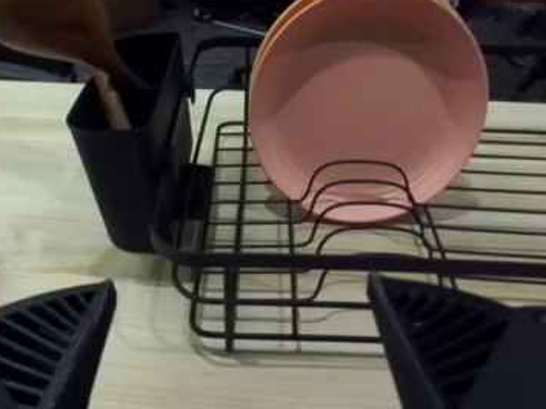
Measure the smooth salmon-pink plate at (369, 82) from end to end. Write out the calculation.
Physical size ≈ 17.1 cm
Edge pixels: (301, 204), (437, 1)
Size in the image = √((437 − 301)² + (204 − 1)²) = 244 px
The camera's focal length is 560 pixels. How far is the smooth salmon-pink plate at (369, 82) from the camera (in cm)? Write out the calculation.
Distance from the camera = focal length × physical size ÷ size in the image = 560 × 17.1 ÷ 244 = 39.2 cm
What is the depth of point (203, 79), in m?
2.583
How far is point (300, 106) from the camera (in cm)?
43.2
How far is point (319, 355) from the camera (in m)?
0.356
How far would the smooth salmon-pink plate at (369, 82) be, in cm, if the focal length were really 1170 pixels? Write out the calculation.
Distance from the camera = focal length × physical size ÷ size in the image = 1170 × 17.1 ÷ 244 = 82.0 cm
